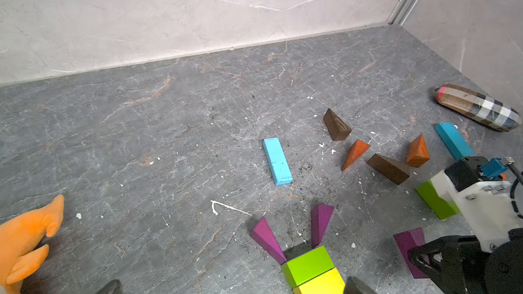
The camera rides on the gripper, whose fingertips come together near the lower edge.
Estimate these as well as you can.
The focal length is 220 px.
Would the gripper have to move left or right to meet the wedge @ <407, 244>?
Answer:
From what I can see, right.
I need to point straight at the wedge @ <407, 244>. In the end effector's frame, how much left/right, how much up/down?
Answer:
It's 25.0 cm right and 14.4 cm down in the gripper's frame.
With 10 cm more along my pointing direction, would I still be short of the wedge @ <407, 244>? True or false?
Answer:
true
